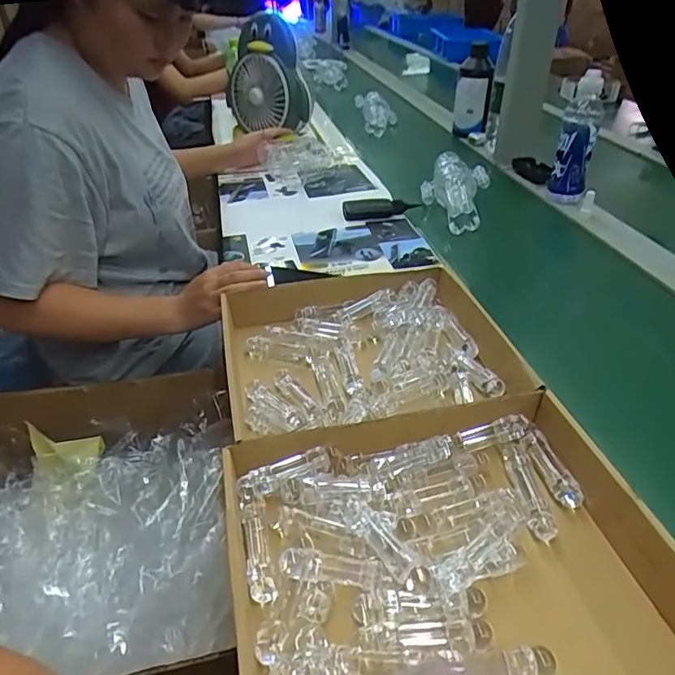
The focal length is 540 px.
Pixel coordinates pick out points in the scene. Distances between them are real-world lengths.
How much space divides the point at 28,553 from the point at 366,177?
0.991 meters

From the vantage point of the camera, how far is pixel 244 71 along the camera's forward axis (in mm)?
1446

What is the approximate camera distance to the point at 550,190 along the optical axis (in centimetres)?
109.8

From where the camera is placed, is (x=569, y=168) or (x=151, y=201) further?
(x=569, y=168)

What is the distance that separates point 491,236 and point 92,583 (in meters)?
1.104

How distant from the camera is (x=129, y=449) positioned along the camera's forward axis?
80.8 cm

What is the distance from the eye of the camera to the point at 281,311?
2.393 feet

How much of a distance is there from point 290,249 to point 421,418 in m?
0.498

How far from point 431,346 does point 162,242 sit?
1.609 ft

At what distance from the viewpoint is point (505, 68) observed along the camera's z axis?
4.083 feet

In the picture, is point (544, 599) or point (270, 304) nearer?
point (544, 599)

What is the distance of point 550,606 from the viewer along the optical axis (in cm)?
41.3

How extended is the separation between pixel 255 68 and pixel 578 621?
1.413 metres

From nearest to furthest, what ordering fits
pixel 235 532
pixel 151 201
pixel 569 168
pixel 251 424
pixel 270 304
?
pixel 235 532
pixel 251 424
pixel 270 304
pixel 151 201
pixel 569 168

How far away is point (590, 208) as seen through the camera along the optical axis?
101.3 centimetres

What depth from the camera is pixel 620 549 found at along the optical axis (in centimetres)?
42.8

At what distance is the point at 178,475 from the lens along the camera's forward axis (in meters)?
0.791

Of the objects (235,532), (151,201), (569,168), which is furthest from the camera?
(569,168)

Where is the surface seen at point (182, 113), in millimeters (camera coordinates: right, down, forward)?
(-611, -883, 2133)

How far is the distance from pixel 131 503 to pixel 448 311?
459 mm

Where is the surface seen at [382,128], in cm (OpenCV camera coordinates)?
(12.9, -59.9, 154.7)

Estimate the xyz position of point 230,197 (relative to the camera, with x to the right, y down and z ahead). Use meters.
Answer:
(-0.226, -0.294, 1.133)

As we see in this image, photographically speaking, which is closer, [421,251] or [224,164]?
[421,251]
